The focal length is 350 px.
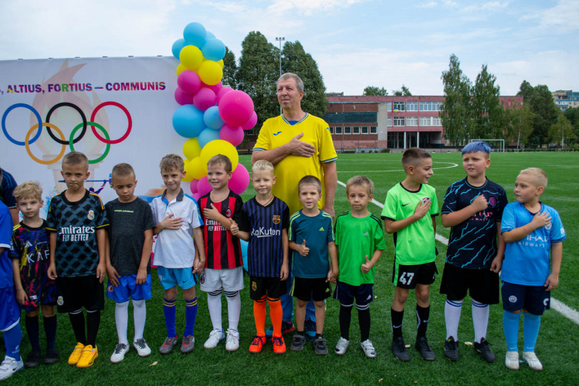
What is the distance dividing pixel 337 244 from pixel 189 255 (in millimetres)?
1281

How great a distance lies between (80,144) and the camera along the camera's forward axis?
16.4 ft

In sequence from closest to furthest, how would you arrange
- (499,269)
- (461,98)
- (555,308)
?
(499,269) → (555,308) → (461,98)

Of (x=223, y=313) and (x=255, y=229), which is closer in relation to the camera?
(x=255, y=229)

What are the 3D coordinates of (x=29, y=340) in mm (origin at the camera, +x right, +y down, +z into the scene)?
(-2239, 1268, 2988)

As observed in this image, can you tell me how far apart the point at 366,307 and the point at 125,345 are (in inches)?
79.6

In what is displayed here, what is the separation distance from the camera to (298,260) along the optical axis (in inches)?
114

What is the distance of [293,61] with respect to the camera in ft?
144

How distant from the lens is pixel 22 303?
271 cm

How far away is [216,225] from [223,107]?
77.0 inches

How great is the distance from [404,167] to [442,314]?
1652 mm

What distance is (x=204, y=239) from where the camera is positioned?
306 cm

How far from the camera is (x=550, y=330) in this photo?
303 centimetres

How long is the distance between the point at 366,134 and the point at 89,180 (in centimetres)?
6016

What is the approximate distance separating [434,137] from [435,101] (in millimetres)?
6889

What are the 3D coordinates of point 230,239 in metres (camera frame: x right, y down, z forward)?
(-0.51, 0.40, 2.98)

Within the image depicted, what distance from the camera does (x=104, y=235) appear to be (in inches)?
111

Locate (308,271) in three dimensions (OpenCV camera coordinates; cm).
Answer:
(16, 65, 286)

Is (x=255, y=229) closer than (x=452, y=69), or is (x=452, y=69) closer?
(x=255, y=229)

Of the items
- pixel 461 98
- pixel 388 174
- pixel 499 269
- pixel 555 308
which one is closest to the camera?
pixel 499 269

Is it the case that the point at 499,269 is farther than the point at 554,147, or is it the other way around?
the point at 554,147

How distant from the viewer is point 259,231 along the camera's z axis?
9.53 feet

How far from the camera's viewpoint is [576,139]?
56938 millimetres
